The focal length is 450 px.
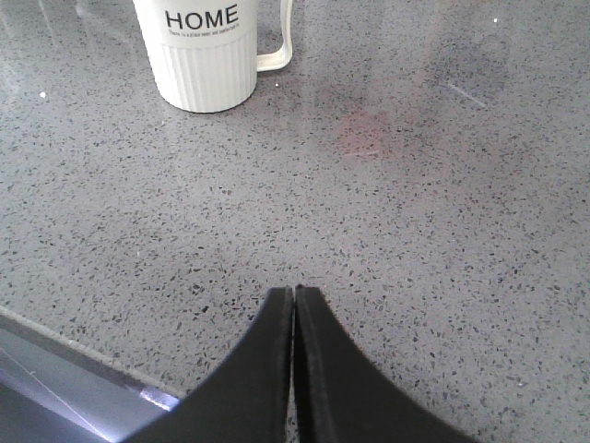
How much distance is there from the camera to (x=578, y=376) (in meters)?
0.218

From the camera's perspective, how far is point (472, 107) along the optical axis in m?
0.348

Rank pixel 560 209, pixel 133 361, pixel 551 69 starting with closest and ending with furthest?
1. pixel 133 361
2. pixel 560 209
3. pixel 551 69

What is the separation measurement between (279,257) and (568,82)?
29.0 centimetres

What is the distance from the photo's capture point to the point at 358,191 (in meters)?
0.290

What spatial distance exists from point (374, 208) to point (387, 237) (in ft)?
0.076

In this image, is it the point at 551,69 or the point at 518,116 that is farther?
the point at 551,69

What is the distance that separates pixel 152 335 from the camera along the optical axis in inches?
8.89

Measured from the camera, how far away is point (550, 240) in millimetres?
270

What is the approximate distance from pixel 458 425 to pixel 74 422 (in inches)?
6.88

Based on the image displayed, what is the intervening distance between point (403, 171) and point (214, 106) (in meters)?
0.141

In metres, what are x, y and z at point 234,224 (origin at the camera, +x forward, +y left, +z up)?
(0.269, 0.034, -0.008)

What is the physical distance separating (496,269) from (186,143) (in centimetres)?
20.9

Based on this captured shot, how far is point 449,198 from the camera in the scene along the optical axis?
289 mm

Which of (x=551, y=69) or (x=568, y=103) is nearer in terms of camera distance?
(x=568, y=103)

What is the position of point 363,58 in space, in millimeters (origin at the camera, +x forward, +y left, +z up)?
(384, -60, 128)

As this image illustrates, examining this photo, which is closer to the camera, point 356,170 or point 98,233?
point 98,233

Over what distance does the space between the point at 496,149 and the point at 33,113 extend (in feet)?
1.067

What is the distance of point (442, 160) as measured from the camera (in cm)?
31.1

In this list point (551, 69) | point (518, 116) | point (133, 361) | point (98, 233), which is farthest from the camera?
point (551, 69)

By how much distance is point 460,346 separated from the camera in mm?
225

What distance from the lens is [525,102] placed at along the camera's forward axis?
1.161ft

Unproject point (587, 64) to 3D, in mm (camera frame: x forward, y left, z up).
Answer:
(390, -252, 125)
